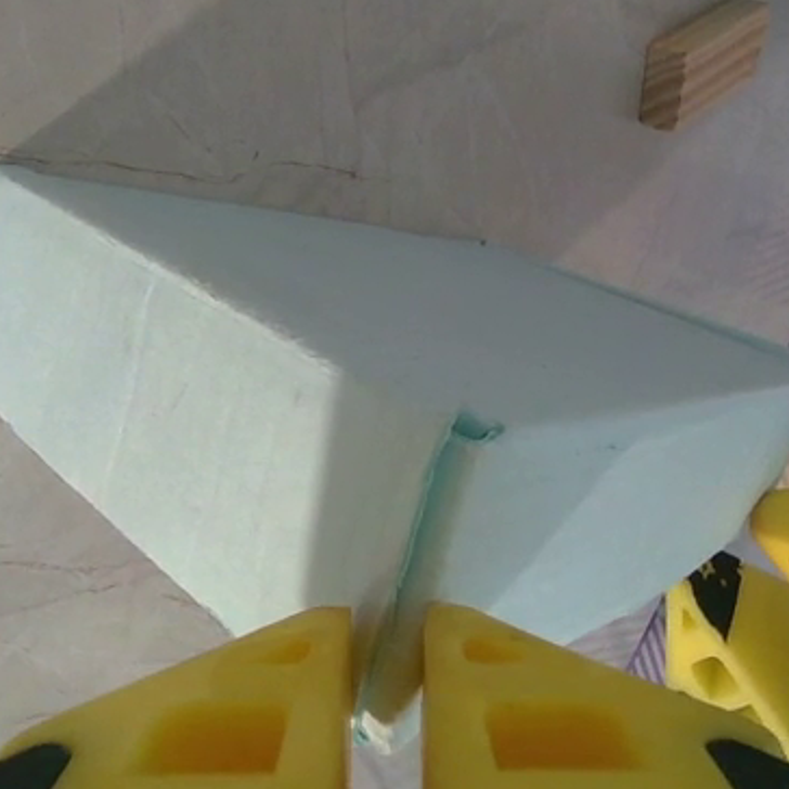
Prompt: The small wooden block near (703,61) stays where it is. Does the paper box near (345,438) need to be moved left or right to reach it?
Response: Right.

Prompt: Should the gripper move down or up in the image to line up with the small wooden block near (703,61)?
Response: Up.

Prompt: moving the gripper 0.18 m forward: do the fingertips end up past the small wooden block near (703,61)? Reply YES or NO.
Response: NO.

